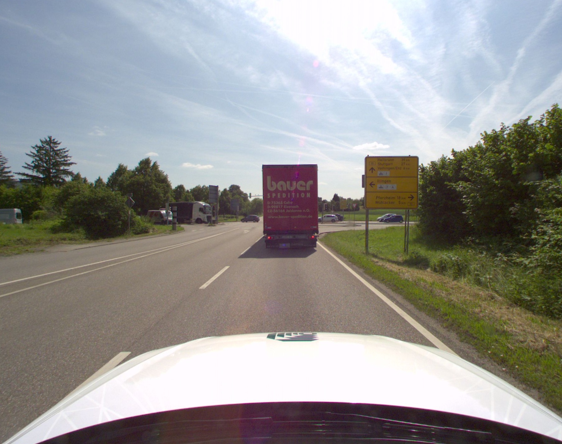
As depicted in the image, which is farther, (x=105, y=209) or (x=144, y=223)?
(x=144, y=223)

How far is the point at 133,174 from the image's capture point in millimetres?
44392

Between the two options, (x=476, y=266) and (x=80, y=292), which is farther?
(x=476, y=266)

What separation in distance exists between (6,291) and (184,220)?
49837 millimetres

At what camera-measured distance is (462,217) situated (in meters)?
14.3

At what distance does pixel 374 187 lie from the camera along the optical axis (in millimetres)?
14624

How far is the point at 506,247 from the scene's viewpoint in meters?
9.90

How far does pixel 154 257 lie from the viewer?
1193 centimetres

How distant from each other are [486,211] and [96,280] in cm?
1266

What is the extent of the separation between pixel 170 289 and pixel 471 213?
11.0 m

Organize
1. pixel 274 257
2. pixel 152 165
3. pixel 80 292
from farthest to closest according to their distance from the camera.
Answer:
pixel 152 165 > pixel 274 257 > pixel 80 292

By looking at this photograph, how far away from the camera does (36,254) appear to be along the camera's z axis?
43.6 feet

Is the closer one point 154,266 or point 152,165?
point 154,266

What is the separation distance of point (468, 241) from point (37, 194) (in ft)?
179

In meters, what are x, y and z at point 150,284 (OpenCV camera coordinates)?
(-2.97, 1.41, 7.05)

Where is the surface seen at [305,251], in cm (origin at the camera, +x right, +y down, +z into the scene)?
(113, 128, 1371)

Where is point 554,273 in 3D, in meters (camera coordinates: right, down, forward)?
(5.43, 1.01, 5.97)

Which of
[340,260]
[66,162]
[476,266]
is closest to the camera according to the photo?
[476,266]

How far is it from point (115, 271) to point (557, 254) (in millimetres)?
10865

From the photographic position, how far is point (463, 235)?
13.8 meters

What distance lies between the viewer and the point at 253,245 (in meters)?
16.2

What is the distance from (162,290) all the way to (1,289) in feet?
11.5

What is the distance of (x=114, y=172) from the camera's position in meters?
46.6
